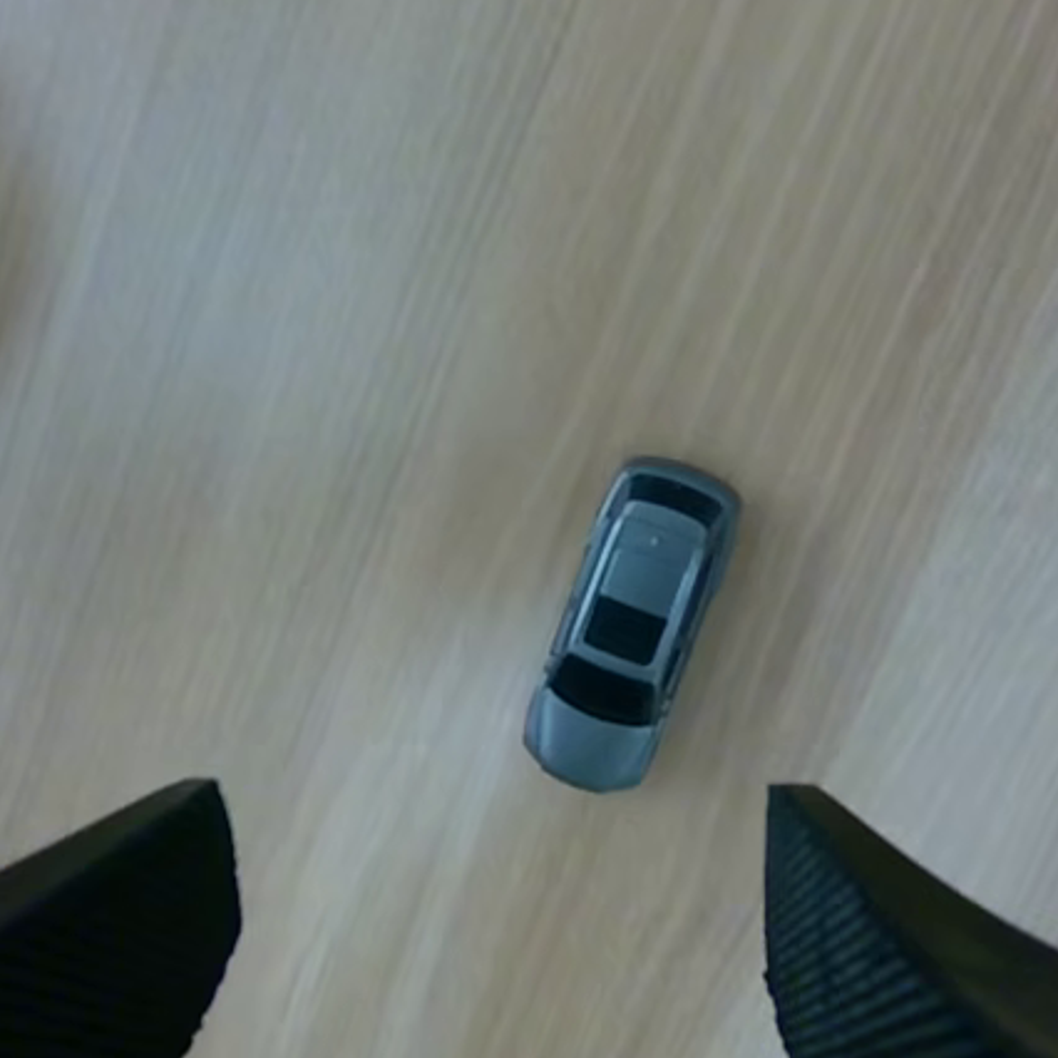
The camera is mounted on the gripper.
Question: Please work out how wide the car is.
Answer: 2.6 cm.

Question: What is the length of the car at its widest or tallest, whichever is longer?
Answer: 6.8 cm.

